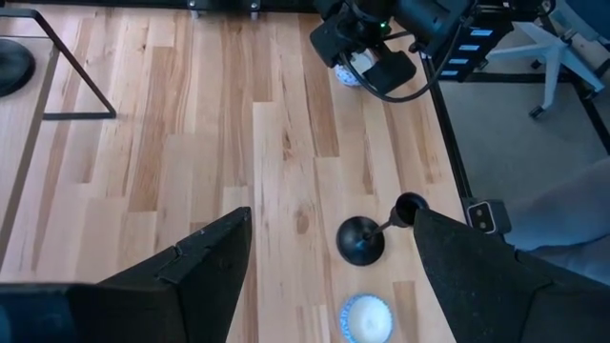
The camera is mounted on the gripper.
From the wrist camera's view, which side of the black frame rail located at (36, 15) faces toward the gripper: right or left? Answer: right
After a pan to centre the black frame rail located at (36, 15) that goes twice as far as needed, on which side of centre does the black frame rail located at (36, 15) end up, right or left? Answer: right
